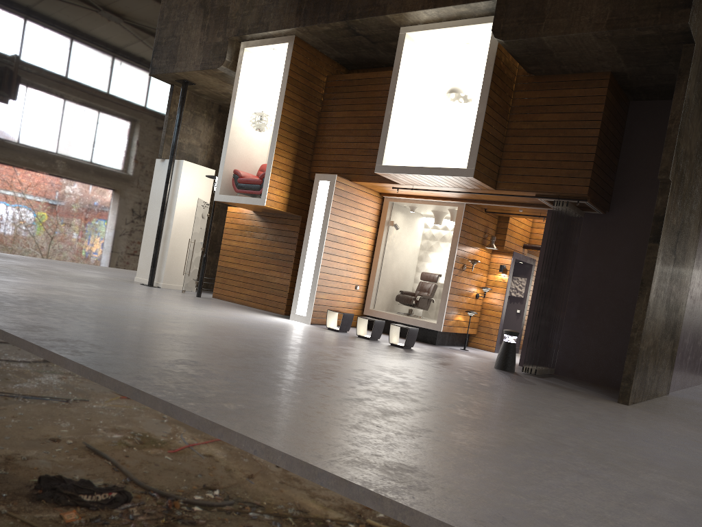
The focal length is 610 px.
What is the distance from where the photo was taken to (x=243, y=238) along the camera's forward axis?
47.4 feet

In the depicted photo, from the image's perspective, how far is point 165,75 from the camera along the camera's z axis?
14568 millimetres

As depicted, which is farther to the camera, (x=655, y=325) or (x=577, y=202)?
(x=577, y=202)

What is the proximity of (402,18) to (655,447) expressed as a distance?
8.27 meters

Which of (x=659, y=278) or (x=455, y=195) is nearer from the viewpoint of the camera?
(x=659, y=278)

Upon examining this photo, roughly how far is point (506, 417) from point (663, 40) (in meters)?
5.98

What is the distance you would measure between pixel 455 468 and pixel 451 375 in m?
4.63

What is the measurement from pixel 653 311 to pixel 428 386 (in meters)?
4.12

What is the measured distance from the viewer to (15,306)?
750cm

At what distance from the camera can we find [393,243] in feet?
45.9

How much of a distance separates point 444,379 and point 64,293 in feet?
20.8

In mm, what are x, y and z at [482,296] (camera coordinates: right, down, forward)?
(2935, 64, 13505)

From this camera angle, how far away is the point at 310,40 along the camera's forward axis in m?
12.5

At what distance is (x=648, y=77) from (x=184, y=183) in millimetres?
10443

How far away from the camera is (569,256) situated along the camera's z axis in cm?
1068

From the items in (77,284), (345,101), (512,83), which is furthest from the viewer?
(345,101)

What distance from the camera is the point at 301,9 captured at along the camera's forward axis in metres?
12.0

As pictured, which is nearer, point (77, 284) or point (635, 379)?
point (635, 379)

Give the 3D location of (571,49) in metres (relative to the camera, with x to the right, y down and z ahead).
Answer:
(3.33, -3.70, 9.18)

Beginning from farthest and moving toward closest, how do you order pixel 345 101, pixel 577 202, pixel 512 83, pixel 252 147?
pixel 252 147 → pixel 345 101 → pixel 512 83 → pixel 577 202

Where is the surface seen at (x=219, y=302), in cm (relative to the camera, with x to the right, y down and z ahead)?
(-301, 19, 1392)

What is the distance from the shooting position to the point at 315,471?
3.43 meters

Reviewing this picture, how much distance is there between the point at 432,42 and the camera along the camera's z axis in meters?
11.3
